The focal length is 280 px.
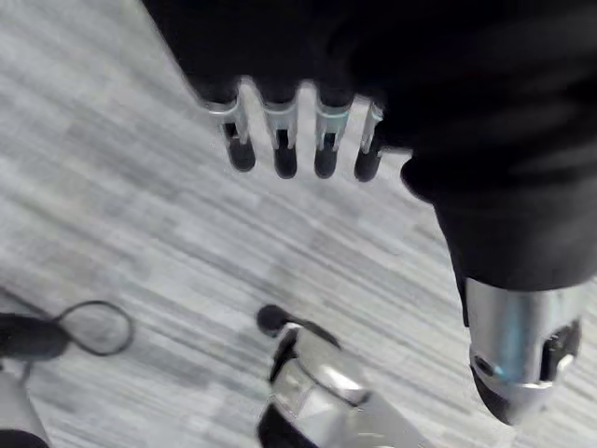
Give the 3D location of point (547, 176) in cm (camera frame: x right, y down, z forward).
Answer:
(6.4, -1.5, 7.5)

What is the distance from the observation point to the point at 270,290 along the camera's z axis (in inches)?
23.92

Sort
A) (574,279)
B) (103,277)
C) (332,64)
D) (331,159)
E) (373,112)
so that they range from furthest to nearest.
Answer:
1. (103,277)
2. (331,159)
3. (373,112)
4. (574,279)
5. (332,64)

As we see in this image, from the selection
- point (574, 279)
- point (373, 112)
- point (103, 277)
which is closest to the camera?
point (574, 279)

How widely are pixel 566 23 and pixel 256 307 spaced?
612 millimetres

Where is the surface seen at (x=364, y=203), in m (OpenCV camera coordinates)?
(0.129, -0.070, 0.642)

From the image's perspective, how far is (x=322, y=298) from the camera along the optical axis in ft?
2.046

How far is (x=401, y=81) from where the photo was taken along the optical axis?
6.1 centimetres

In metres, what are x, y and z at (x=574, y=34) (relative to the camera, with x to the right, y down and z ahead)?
(0.043, -0.033, 0.045)

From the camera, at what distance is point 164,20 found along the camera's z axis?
68 millimetres

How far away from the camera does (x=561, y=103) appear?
62 mm

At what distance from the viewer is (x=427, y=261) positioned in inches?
26.39

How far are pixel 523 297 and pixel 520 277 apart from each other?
12mm

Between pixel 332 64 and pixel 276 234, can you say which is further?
pixel 276 234

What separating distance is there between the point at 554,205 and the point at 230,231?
56.7 cm

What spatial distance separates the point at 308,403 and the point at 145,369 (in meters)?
0.481

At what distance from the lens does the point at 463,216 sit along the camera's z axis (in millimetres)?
98

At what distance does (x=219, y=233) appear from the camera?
0.593 meters

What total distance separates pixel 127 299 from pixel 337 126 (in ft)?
1.978

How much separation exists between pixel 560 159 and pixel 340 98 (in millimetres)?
81

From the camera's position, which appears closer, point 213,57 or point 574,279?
point 213,57

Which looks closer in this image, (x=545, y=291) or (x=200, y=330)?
(x=545, y=291)

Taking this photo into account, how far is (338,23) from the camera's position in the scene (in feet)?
0.200
